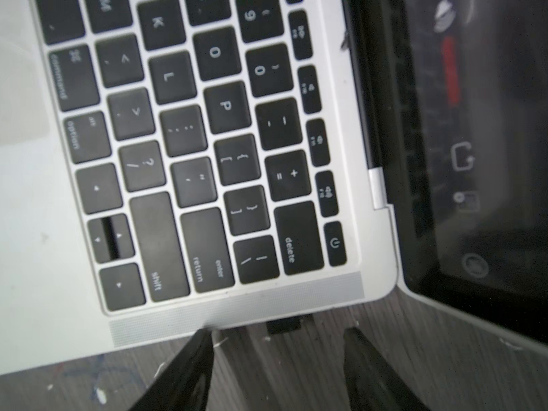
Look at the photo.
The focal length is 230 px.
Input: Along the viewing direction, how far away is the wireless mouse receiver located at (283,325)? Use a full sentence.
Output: The distance between the lens and the wireless mouse receiver located at (283,325) is 3.8 inches.
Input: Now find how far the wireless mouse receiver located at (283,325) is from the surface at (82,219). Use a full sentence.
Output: The estimated distance from the wireless mouse receiver located at (283,325) to the surface at (82,219) is 3.6 inches.
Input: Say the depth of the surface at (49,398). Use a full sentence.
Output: The surface at (49,398) appears at a camera distance of 4.1 inches.
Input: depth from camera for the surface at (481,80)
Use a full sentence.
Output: The surface at (481,80) appears at a camera distance of 2.2 inches.
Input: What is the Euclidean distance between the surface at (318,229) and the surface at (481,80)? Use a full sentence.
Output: The surface at (318,229) and the surface at (481,80) are 2.5 inches apart.
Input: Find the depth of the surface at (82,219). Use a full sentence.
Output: Along the camera's viewing axis, the surface at (82,219) is 3.7 inches out.
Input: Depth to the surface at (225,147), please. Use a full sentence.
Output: The estimated depth of the surface at (225,147) from the camera is 3.6 inches.
